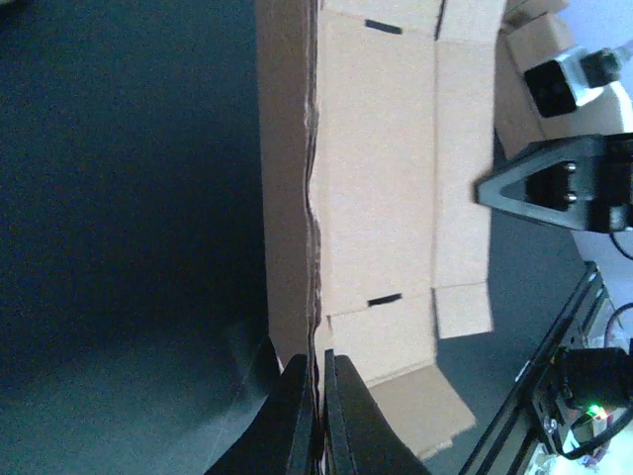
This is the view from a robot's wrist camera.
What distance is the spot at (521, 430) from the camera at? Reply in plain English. The distance from the camera to the spot at (521, 430) is 0.375 metres.
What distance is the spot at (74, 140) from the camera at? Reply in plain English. The distance from the camera to the spot at (74, 140) is 0.188 metres.
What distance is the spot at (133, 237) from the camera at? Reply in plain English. The distance from the camera to the spot at (133, 237) is 0.194 metres.
